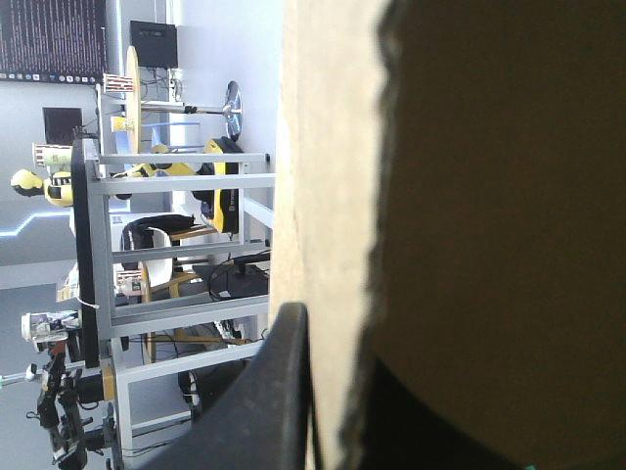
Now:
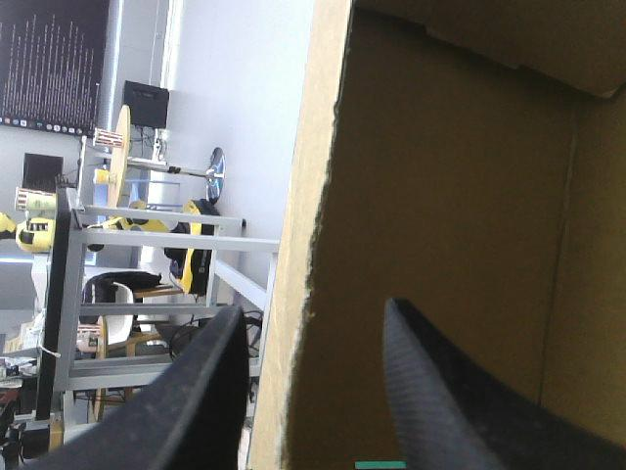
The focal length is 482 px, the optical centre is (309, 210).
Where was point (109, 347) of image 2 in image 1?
[152, 289]
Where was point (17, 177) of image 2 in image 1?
[39, 133]
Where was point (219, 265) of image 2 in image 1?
[248, 203]
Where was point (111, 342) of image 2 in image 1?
[153, 284]
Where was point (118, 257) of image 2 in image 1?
[151, 202]
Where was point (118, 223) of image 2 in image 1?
[142, 170]
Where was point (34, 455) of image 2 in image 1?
[91, 400]
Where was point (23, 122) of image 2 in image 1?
[36, 76]
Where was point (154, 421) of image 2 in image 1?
on the gripper
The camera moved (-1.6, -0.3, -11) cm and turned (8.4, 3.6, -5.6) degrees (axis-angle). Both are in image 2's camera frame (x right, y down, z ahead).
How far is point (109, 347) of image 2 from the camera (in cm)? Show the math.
In image 1: (152, 289)
Lens distortion: small
Corrected for the turn = (152, 289) rotated by (-8.4, -3.6, 5.6) degrees = (101, 348)
Disparity in x = 101 - 109 = -8 px, too small to triangulate
Depth ~ 350.8 cm
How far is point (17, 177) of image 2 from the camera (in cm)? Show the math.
In image 1: (39, 133)
Lens distortion: small
Corrected for the turn = (39, 133) rotated by (-8.4, -3.6, 5.6) degrees = (8, 175)
Disparity in x = 8 - 17 = -9 px, too small to triangulate
Depth ~ 532.4 cm
